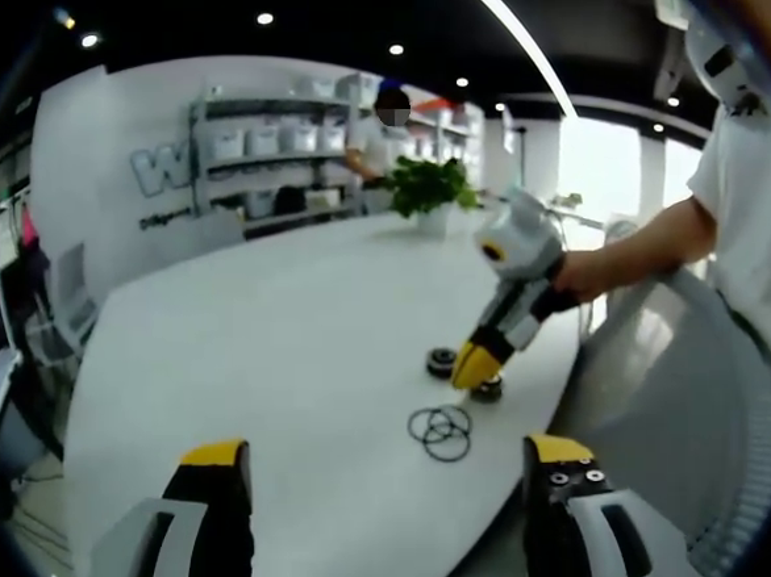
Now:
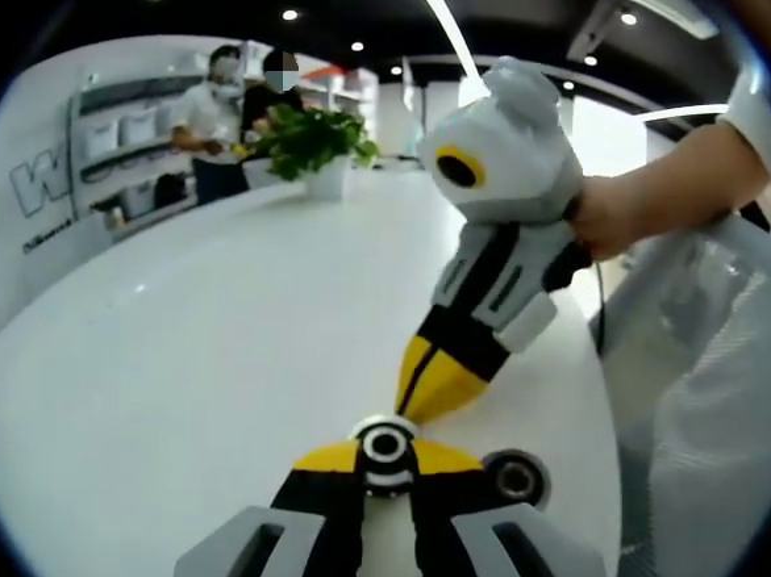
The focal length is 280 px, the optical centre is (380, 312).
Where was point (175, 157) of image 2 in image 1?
[295, 171]
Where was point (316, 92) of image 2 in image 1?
[426, 125]
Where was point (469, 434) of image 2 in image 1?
hidden
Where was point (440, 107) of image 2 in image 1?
[542, 146]
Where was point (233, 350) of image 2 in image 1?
[374, 318]
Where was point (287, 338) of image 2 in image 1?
[404, 317]
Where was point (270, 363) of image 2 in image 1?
[394, 326]
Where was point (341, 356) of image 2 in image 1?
[430, 328]
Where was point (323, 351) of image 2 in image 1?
[421, 325]
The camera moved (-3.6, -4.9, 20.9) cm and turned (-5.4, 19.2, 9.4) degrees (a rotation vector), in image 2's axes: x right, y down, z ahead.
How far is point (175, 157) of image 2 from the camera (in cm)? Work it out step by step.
Match in image 1: (295, 171)
Lens distortion: too large to triangulate
Depth ≈ 175.8 cm
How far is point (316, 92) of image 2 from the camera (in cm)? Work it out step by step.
Match in image 1: (426, 125)
Lens distortion: too large to triangulate
Depth ≈ 255.4 cm
